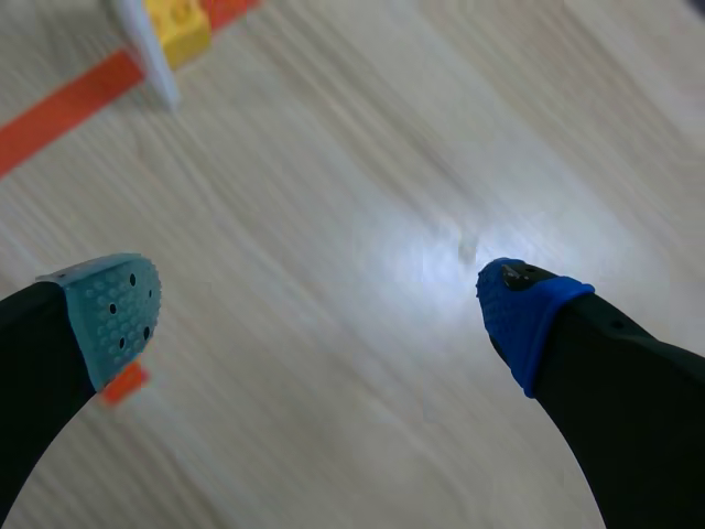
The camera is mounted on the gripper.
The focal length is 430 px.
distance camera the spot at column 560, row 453 About 21.7cm
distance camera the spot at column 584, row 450 About 8.2cm
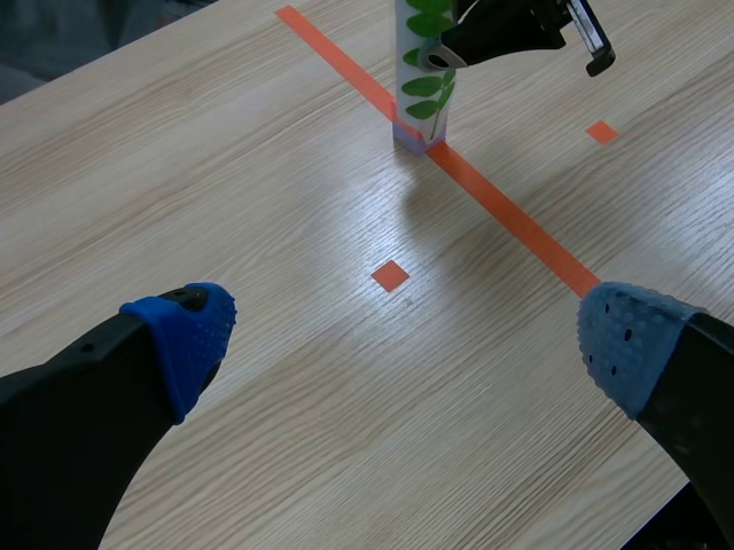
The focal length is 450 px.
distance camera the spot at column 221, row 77 About 42.9cm
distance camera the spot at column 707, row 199 About 32.9cm
